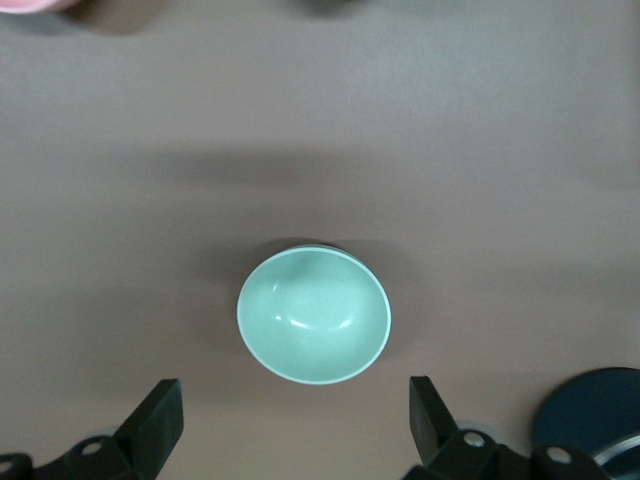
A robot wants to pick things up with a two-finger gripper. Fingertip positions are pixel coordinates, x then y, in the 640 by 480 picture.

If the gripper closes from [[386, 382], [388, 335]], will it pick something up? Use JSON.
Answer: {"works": false, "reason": "finger_hits_object"}

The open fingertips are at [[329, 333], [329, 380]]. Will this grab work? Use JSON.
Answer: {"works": true}

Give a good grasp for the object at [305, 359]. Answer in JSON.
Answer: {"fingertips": [[225, 295], [311, 295]]}

